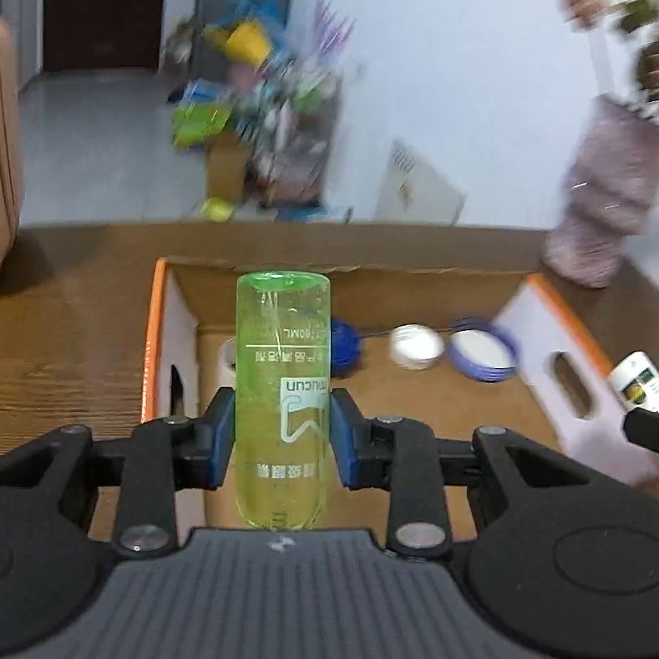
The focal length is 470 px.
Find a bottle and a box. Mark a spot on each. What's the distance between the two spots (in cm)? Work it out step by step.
Bottle: pixel (281, 407), depth ≈ 13.5 cm
Box: pixel (228, 156), depth ≈ 202.3 cm
Gap across the image ≈ 63.8 cm
Depth gap = 202.3 - 13.5 = 188.8 cm
Distance = √(gap across the image² + depth gap²) = √(63.8² + 188.8²) = 199.3 cm
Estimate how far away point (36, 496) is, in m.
0.062
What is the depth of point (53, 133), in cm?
274.3
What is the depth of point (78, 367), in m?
0.330
